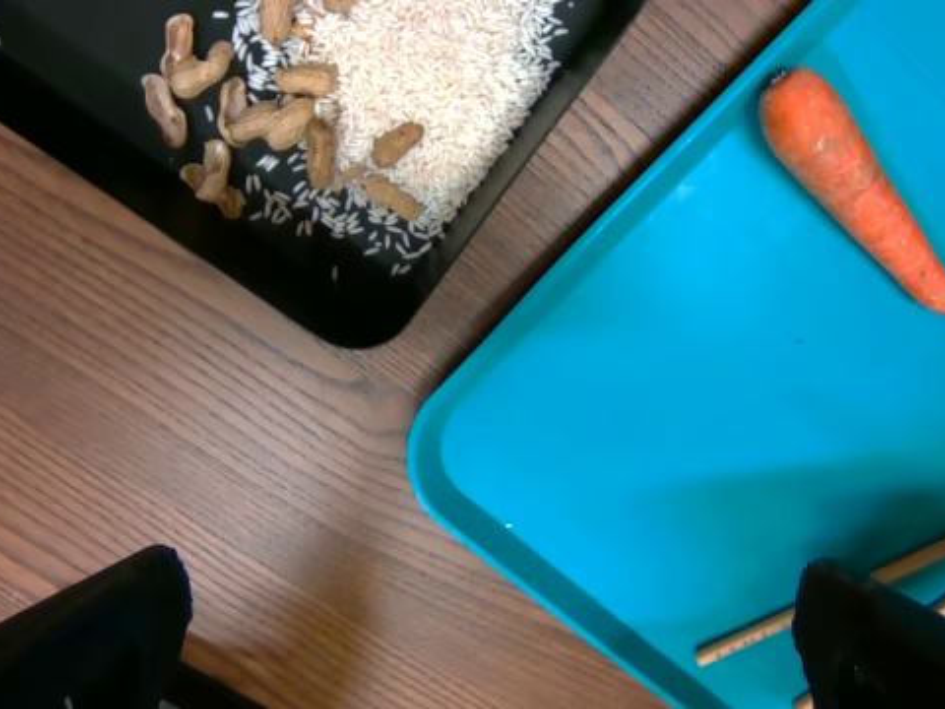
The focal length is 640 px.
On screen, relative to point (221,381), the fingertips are lower.
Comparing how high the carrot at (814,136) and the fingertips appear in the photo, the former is higher.
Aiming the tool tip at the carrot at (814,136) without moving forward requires 12.0 cm to the right and 4.1 cm up.
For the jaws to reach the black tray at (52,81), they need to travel 17.7 cm to the left, 5.9 cm up and 20.6 cm forward.
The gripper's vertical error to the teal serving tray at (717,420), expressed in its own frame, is 8.9 cm down.
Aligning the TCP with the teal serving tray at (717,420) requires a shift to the right.
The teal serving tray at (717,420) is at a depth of 30.5 cm.
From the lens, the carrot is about 23.7 cm away.
